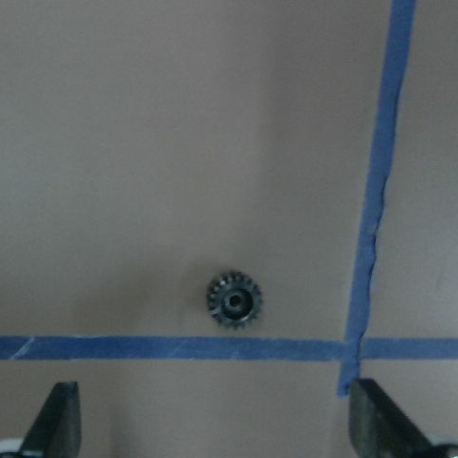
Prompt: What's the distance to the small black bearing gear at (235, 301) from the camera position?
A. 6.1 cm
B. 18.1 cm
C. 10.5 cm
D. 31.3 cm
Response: B

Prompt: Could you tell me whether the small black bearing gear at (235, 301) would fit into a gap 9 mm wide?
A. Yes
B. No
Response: B

